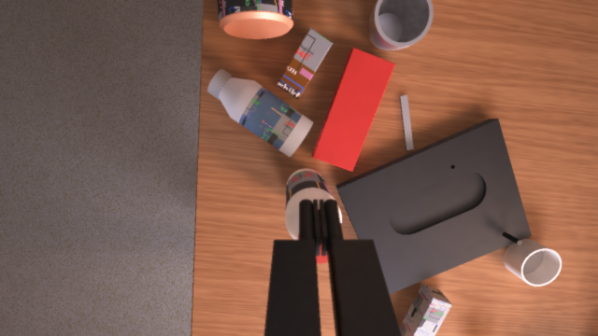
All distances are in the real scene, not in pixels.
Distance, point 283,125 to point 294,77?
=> about 6 cm
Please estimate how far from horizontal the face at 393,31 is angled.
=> about 0 deg
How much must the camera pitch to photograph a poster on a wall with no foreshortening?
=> about 79 deg
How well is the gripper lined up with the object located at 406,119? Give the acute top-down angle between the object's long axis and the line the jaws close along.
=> about 79 deg
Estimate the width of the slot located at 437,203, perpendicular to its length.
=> about 5 cm
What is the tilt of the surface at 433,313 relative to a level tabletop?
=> about 0 deg
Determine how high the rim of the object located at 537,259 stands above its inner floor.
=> about 2 cm
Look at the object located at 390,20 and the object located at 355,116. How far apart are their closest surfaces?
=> about 1 cm
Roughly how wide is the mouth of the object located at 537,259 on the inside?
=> about 5 cm
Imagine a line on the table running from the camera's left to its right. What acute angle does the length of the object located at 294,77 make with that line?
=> about 58 deg
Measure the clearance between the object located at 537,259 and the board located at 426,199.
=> about 1 cm
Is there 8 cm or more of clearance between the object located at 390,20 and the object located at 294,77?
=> no
